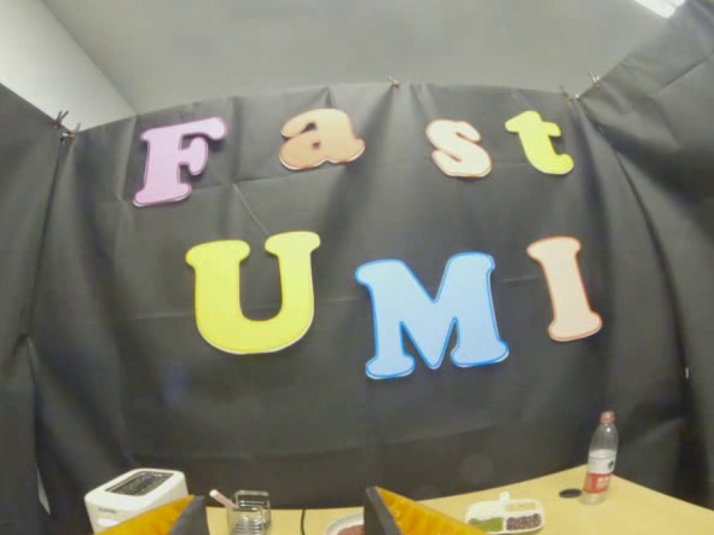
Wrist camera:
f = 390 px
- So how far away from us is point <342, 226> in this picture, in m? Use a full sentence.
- From the look of it, point <342, 226> is 1.031 m from the camera.
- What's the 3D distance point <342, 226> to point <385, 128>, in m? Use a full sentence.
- distance from point <342, 226> to point <385, 128> is roughly 0.427 m
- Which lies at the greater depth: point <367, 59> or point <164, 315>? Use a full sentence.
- When point <367, 59> and point <164, 315> are compared by camera distance, the farther is point <367, 59>.
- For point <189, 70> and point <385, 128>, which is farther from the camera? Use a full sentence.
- Of point <189, 70> and point <385, 128>, the one sitting further away is point <189, 70>.
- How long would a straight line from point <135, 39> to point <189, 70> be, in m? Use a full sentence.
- In the real scene, point <135, 39> and point <189, 70> are separated by 0.494 m, point to point.
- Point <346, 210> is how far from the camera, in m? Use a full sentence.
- Along the camera's viewing axis, point <346, 210> is 1.048 m out.
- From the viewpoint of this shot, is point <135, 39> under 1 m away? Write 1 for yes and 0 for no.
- 0
